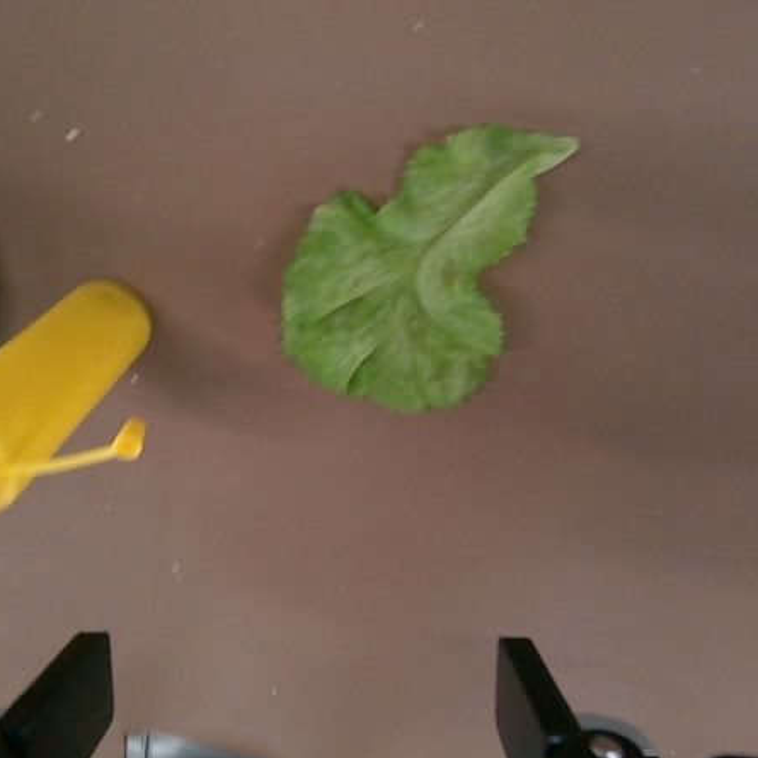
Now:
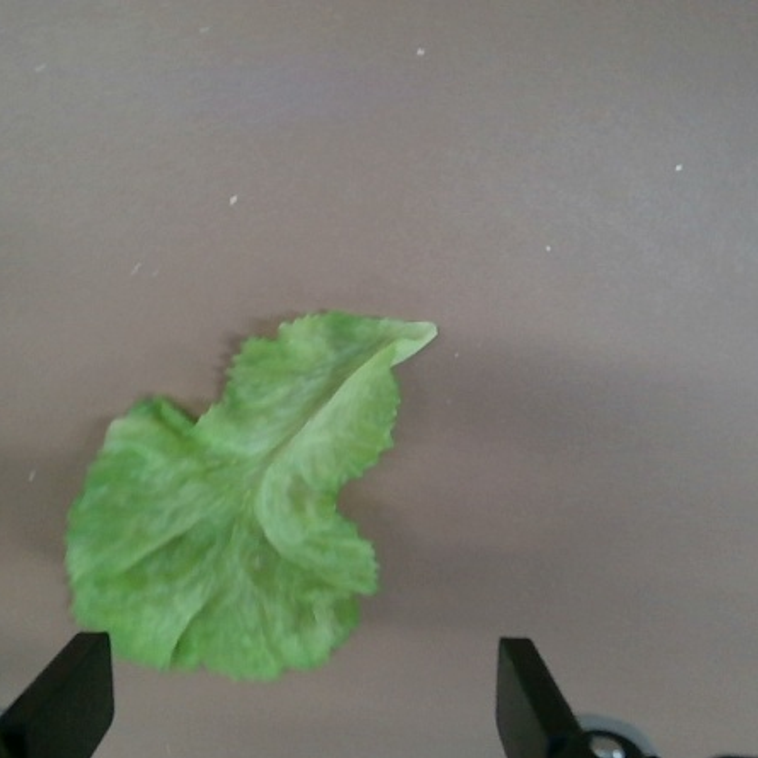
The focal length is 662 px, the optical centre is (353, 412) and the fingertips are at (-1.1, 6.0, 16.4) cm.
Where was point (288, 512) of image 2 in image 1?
[440, 287]
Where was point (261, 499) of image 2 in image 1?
[421, 275]
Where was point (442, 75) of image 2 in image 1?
out of view
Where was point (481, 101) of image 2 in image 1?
out of view
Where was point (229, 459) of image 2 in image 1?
[399, 242]
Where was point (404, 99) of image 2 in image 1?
out of view
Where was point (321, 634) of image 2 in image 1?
[457, 384]
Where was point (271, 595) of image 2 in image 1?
[422, 350]
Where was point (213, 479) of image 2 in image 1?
[387, 257]
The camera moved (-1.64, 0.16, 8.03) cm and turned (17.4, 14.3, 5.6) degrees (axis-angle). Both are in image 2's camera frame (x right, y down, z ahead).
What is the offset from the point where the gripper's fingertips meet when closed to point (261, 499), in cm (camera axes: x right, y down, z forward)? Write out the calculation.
Same point in image 1: (421, 275)
Lens distortion: small
Without the rotation = (421, 275) rotated by (-17.4, -14.3, -5.6) degrees = (250, 481)
Parallax in y = 481 − 499 = -18 px
Pixels from centre = 481 − 412 = 69 px
Depth = (focal length × move down − pixels from centre × move ahead) / parallax = (662 × 0.16 − 69 × 8.03) / (-18) = (105.92 − 554.07) / (-18) = -448.15 / (-18) = 24.9 cm
Right of the camera = (x − centre x) × depth / focal length = (261 − 353) × 24.9 / 662 = -3.5 cm
Down from the camera = (y − centre y) × depth / focal length = (499 − 412) × 24.9 / 662 = 3.3 cm
From the fingertips = (right, down, depth) − fingertips = (-3.5, 3.3, 24.9) − (-1.1, 6.0, 16.4) = (-2.4, -2.7, 8.5) cm
Between the fingers? no
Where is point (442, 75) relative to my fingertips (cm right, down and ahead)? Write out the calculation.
Same point in image 1: out of view, so can't triangulate
Depth ≈ 22.0 cm
Right of the camera = (x − centre x) × depth / focal length = (442 − 353) × 22.0 / 662 = 3.0 cm
Down from the camera = (y − centre y) × depth / focal length = (75 − 412) × 22.0 / 662 = -11.2 cm
From the fingertips = (right, down, depth) − fingertips = (3.0, -11.2, 22.0) − (-1.1, 6.0, 16.4) = (4.1, -17.2, 5.6) cm
Between the fingers? no
